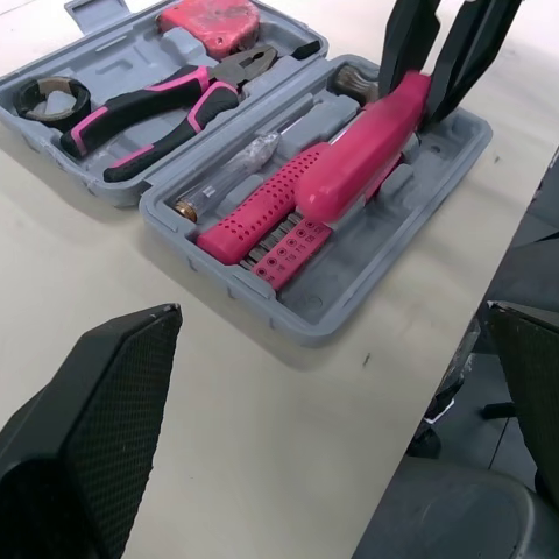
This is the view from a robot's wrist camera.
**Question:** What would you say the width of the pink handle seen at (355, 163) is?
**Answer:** My estimate is 2.3 cm.

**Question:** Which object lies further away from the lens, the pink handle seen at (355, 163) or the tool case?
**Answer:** That's the tool case.

